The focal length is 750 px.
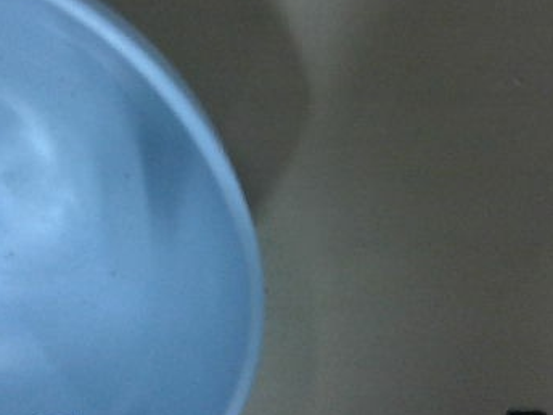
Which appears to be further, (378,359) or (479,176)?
(378,359)

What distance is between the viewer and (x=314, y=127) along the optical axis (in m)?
0.192

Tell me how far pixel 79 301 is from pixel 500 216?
0.381ft

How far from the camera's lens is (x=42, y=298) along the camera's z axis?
0.682 ft

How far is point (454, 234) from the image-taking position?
0.675 feet

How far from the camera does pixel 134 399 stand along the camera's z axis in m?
0.197

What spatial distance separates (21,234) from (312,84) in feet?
0.287

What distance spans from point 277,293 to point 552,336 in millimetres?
79

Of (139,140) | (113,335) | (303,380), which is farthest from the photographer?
(303,380)

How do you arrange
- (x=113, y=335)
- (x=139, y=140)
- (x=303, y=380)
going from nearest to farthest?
(x=139, y=140)
(x=113, y=335)
(x=303, y=380)

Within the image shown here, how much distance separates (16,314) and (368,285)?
98 mm

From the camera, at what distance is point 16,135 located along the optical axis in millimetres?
187

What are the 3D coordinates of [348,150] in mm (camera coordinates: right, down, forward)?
(18, -15, 195)

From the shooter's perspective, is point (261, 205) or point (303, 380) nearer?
point (261, 205)

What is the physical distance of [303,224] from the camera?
0.669ft

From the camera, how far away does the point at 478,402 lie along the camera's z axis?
0.230 meters

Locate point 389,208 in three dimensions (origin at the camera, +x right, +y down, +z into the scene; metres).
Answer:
(0.030, 0.000, 0.202)

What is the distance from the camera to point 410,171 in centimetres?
19.8

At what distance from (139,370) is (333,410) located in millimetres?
65

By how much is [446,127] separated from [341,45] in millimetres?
35

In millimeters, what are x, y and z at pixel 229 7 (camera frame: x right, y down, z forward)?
(-11, -48, 178)

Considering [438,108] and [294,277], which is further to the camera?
[294,277]

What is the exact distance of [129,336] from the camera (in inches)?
7.94
